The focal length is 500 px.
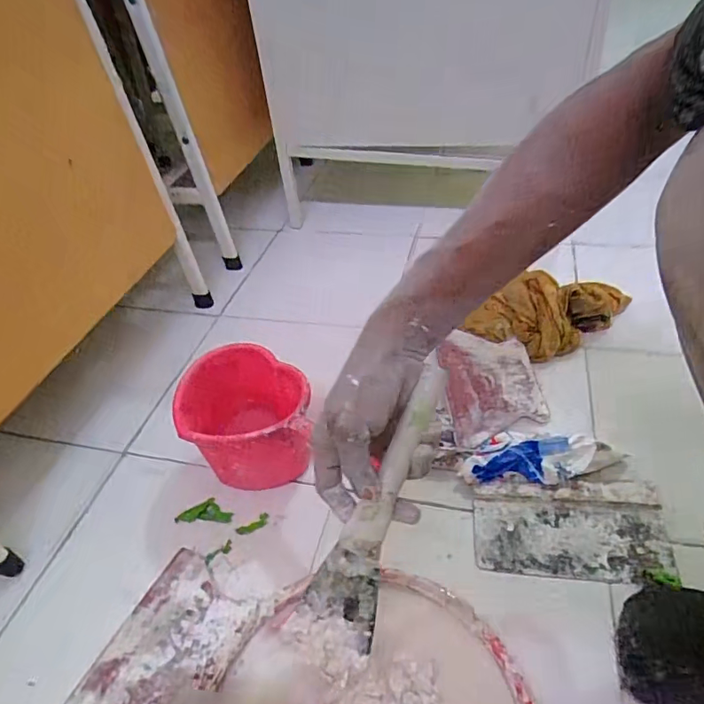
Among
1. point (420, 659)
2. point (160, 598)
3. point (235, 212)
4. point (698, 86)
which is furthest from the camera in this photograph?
point (235, 212)

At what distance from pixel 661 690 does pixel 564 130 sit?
45.0 centimetres

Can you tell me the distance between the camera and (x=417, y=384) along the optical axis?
38.0cm

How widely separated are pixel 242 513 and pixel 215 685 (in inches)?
7.17

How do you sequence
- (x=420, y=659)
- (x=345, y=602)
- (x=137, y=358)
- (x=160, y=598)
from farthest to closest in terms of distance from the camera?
1. (x=137, y=358)
2. (x=160, y=598)
3. (x=420, y=659)
4. (x=345, y=602)

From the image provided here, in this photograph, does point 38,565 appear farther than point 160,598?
Yes

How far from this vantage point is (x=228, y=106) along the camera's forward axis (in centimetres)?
94.3

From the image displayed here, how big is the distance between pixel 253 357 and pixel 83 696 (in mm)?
361

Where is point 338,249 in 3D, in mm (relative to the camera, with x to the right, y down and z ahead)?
(-28, -213, 1062)

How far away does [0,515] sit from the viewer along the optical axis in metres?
0.617

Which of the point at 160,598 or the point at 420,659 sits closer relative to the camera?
the point at 420,659

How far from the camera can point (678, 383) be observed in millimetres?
760

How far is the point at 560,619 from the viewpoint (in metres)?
0.475

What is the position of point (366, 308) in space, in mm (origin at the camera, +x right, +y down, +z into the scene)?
(34, -95, 1129)

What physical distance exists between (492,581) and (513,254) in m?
0.332

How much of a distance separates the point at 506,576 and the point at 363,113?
685 mm

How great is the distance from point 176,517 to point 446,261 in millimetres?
440

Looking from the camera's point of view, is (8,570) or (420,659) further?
(8,570)

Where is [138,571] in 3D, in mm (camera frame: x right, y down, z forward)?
(-235, 242, 554)

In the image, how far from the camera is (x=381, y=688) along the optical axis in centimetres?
43.2

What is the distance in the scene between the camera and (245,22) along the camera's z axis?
766 mm

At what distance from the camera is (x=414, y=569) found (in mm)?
511

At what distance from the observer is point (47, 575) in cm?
56.2
